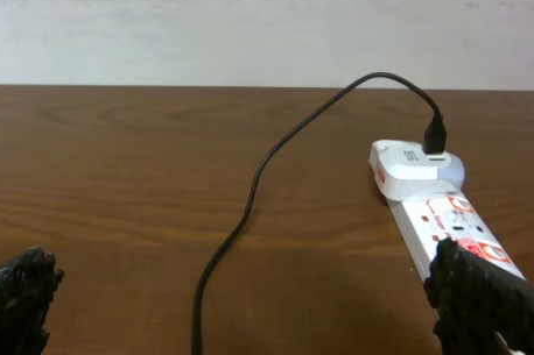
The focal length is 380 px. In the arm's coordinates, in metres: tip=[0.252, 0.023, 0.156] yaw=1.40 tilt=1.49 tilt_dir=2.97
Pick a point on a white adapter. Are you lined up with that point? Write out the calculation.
White adapter: at (419, 178)
Spot straight below the gripper: below the picture
Gap right in the picture ≈ 0.152 m
Gap up in the picture ≈ 0.201 m
Picture right, in the arm's axes = (cos(yaw), sin(yaw)) = (cos(1.40), sin(1.40)) = (0.170, 0.985)
Picture up, in the arm's axes = (-sin(yaw), cos(yaw)) = (-0.985, 0.170)
Move = gap right × picture right + gap up × picture up = 0.152 × (0.170, 0.985) + 0.201 × (-0.985, 0.170) = (-0.172, 0.184) m
Goal = tip + move = (0.252, 0.023) + (-0.172, 0.184) = (0.080, 0.207) m
Distance to move = √((-0.172)² + 0.184²) = 0.252 m
Lined up (within 0.02 m)? 0.252 ≥ 0.02, so no
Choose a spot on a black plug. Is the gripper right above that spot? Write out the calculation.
Black plug: at (435, 137)
Spot straight below the gripper: below the picture
Gap right in the picture ≈ 0.172 m
Gap up in the picture ≈ 0.223 m
Picture right, in the arm's axes = (cos(yaw), sin(yaw)) = (cos(1.40), sin(1.40)) = (0.170, 0.985)
Picture up, in the arm's axes = (-sin(yaw), cos(yaw)) = (-0.985, 0.170)
Move = gap right × picture right + gap up × picture up = 0.172 × (0.170, 0.985) + 0.223 × (-0.985, 0.170) = (-0.190, 0.207) m
Goal = tip + move = (0.252, 0.023) + (-0.190, 0.207) = (0.062, 0.230) m
Distance to move = √((-0.190)² + 0.207²) = 0.281 m
Lined up (within 0.02 m)? 0.281 ≥ 0.02, so no
